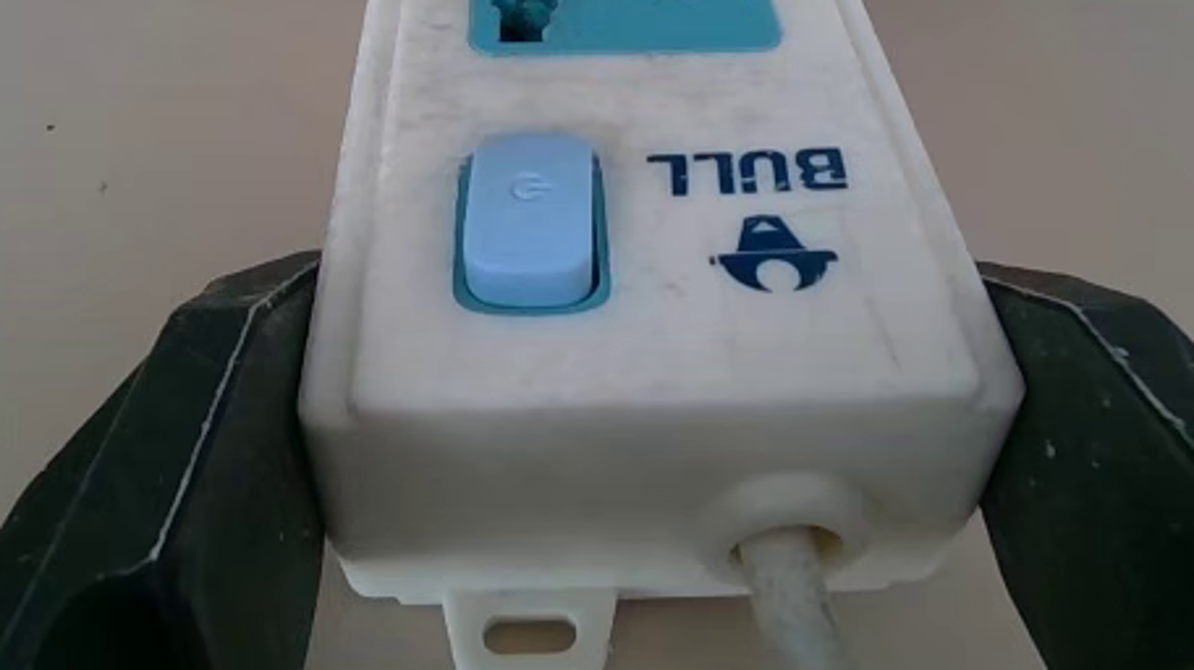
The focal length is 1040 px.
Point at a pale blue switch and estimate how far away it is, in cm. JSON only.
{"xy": [530, 247], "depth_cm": 8.0}
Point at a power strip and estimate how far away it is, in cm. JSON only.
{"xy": [653, 304], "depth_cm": 8.0}
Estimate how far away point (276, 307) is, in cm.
8.0
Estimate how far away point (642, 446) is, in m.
0.076
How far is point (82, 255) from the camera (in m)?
0.136
